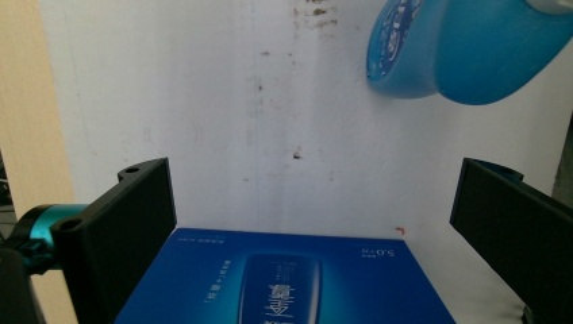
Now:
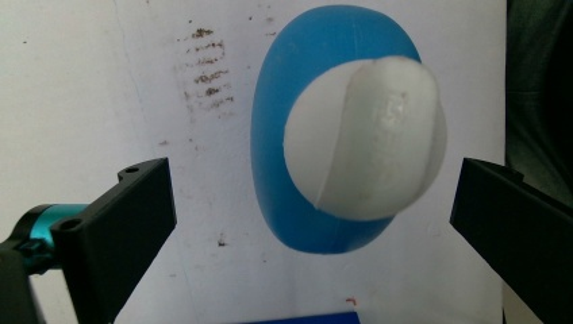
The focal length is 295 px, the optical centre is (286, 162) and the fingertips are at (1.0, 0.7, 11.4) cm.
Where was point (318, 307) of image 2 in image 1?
[370, 230]
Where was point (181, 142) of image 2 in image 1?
[281, 55]
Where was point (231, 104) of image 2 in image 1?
[334, 27]
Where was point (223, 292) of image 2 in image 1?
[288, 202]
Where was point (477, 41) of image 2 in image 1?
out of view
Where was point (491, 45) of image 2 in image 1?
out of view
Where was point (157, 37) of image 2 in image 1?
out of view
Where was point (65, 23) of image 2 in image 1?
out of view
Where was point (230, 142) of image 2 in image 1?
[325, 62]
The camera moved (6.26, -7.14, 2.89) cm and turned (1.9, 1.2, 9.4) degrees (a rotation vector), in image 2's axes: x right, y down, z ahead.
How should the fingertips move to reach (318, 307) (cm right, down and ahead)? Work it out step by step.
In image 1: (370, 230)
Lens distortion: small
With the camera's turn undone = (370, 230) rotated by (-1.9, -1.2, -9.4) degrees = (375, 226)
Parallax in y = 226 − 307 = -81 px
Pixels from centre = 226 − 162 = 64 px
Depth = (focal length × move down − pixels from centre × move ahead) ÷ parallax = (295 × (-7.14) − 64 × 2.89) ÷ (-81) = (-2106.3 − 184.96) ÷ (-81) = -2291.26 ÷ (-81) = 28.3 cm
Right of the camera = (x − centre x) × depth ÷ focal length = (318 − 286) × 28.3 ÷ 295 = 3.1 cm
Down from the camera = (y − centre y) × depth ÷ focal length = (307 − 162) × 28.3 ÷ 295 = 13.9 cm
From the fingertips = (right, down, depth) − fingertips = (3.1, 13.9, 28.3) − (1.0, 0.7, 11.4) = (2.1, 13.2, 16.9) cm
Would closing now pinch that exact spot? no
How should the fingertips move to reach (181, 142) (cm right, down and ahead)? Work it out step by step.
In image 1: (281, 55)
Lens distortion: small
With the camera's turn undone = (281, 55) rotated by (-1.9, -1.2, -9.4) degrees = (258, 69)
Parallax in x = 258 − 181 = 77 px
Pixels from centre = 258 − 286 = -28 px
Depth = (focal length × move right − pixels from centre × move ahead) ÷ parallax = (295 × 6.26 − (-28) × 2.89) ÷ 77 = (1846.7 − (-80.92)) ÷ 77 = 1927.62 ÷ 77 = 25.0 cm
Right of the camera = (x − centre x) × depth ÷ focal length = (181 − 286) × 25.0 ÷ 295 = -8.9 cm
Down from the camera = (y − centre y) × depth ÷ focal length = (142 − 162) × 25.0 ÷ 295 = -1.7 cm
From the fingertips = (right, down, depth) − fingertips = (-8.9, -1.7, 25.0) − (1.0, 0.7, 11.4) = (-9.9, -2.4, 13.6) cm
Would closing now pinch that exact spot? no
